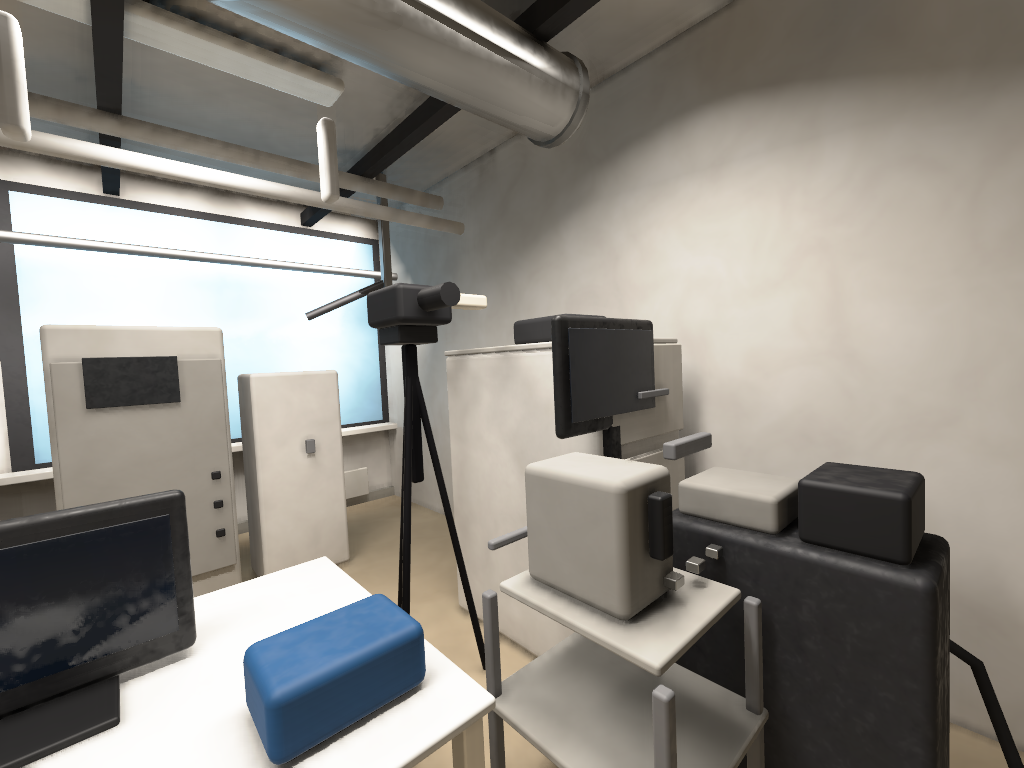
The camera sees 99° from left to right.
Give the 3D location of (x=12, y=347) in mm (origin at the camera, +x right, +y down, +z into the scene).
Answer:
(-3631, -265, 3215)

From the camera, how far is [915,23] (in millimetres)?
1686

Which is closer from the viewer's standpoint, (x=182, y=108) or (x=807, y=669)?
(x=807, y=669)

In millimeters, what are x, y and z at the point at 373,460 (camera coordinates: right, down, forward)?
(-1596, 881, 5096)

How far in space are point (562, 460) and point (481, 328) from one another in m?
2.537

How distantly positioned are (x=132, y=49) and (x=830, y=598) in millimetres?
3812

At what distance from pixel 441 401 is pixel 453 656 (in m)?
2.424

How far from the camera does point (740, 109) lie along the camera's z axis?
7.089 ft

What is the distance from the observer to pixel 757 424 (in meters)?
2.198

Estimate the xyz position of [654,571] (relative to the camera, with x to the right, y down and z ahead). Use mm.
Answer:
(388, 510, 1203)

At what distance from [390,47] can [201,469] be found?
8.163ft

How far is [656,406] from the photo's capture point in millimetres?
2042

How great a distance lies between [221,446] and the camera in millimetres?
2736

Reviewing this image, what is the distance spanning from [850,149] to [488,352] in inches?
71.47

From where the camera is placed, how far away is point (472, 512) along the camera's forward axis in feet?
8.348

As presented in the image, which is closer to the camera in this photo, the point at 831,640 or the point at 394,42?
the point at 831,640

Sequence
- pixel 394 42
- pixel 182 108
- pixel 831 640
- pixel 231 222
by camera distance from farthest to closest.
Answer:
pixel 231 222 → pixel 182 108 → pixel 394 42 → pixel 831 640

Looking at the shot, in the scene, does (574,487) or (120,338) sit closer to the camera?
(574,487)

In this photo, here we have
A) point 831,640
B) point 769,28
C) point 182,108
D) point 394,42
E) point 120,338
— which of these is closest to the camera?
point 831,640

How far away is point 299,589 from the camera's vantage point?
161.8cm

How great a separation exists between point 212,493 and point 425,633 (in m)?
1.548

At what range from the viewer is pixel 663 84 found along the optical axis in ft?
8.011

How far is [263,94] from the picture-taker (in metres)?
2.709
